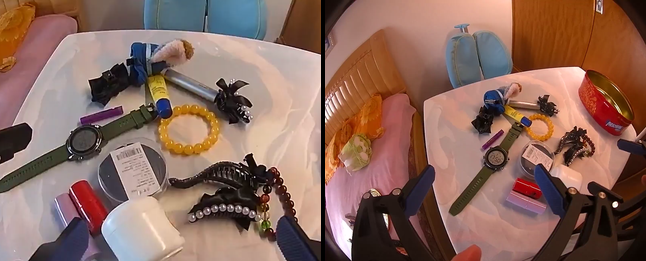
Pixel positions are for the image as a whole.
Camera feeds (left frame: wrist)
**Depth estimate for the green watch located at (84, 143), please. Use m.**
0.277 m

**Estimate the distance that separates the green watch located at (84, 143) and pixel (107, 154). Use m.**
0.033 m

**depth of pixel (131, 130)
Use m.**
0.293 m

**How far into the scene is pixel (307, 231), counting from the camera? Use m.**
0.209 m

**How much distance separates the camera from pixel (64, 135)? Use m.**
0.298 m

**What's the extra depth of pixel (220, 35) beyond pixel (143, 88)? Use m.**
0.060 m

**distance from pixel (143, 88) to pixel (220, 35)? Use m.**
0.183 m

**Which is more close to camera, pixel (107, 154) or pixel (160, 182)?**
pixel (160, 182)

